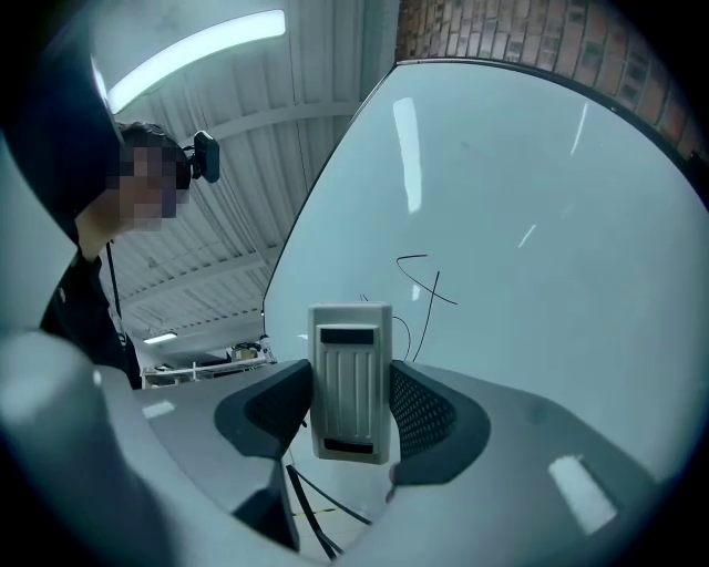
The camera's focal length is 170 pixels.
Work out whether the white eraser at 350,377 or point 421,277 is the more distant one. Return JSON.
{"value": "point 421,277"}
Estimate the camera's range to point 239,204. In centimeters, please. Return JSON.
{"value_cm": 154.0}
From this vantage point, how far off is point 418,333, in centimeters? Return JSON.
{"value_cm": 18.1}
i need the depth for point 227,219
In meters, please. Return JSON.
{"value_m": 1.591}
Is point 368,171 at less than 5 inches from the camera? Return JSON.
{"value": false}
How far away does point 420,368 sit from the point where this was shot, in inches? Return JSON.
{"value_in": 3.1}
